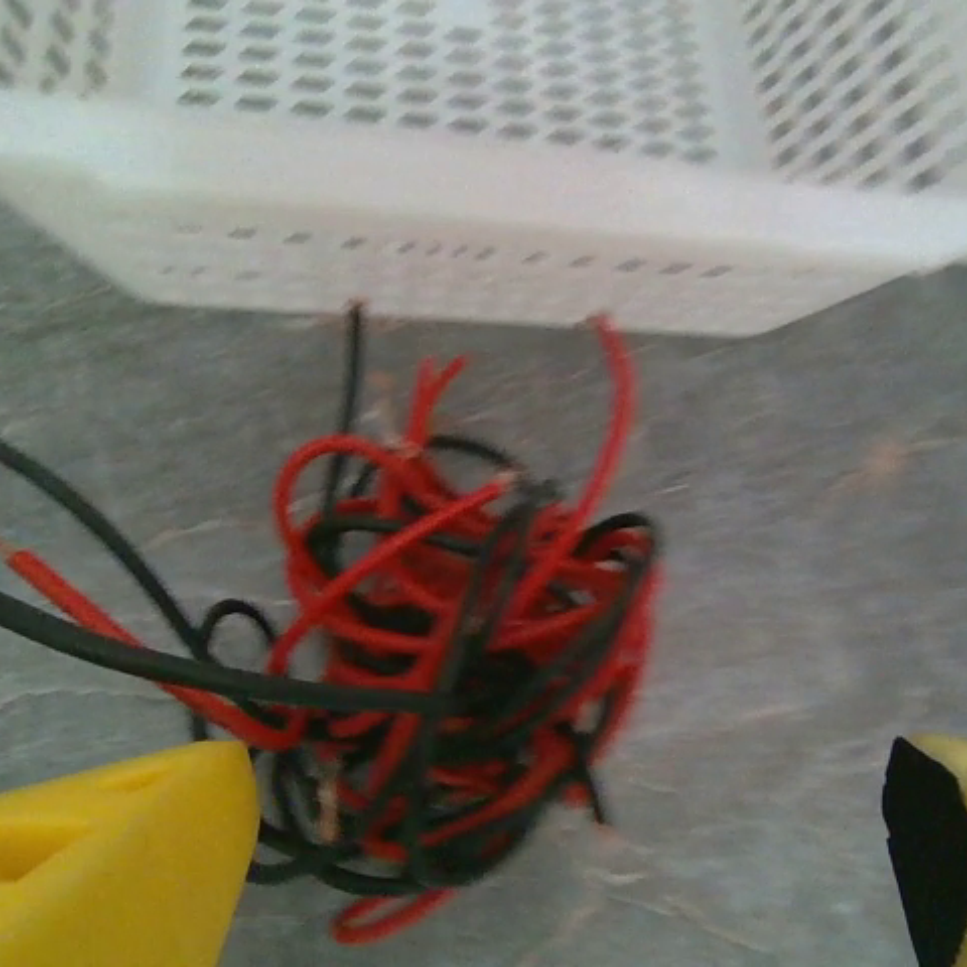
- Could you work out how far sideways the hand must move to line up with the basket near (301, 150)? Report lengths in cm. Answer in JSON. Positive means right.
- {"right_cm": -3.9}
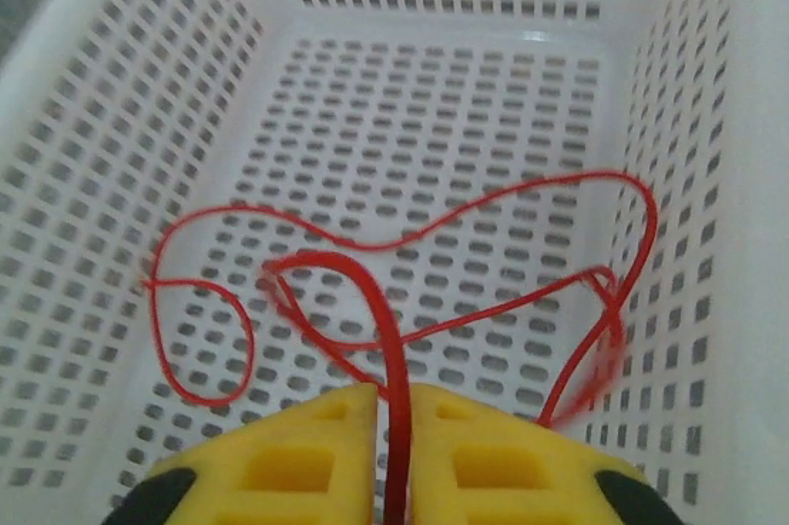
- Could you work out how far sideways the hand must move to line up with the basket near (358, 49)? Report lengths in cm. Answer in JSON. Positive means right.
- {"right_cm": -2.1}
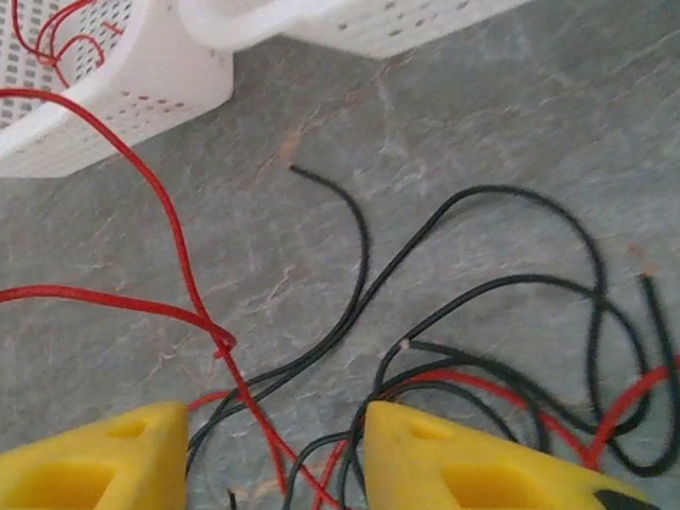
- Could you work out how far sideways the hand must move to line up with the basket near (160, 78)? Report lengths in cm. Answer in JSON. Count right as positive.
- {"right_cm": -6.1}
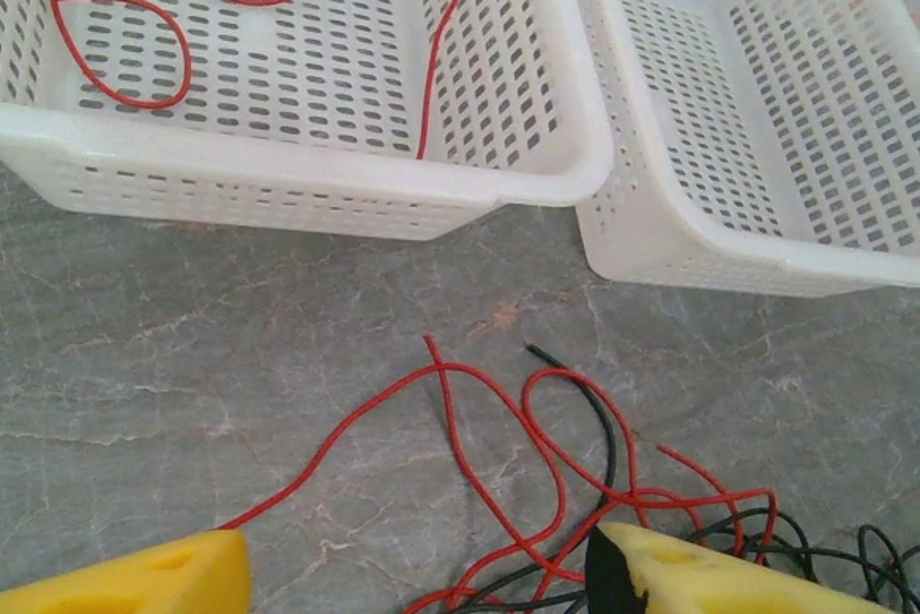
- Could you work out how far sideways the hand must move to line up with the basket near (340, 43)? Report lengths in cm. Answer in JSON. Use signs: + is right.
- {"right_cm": -4.6}
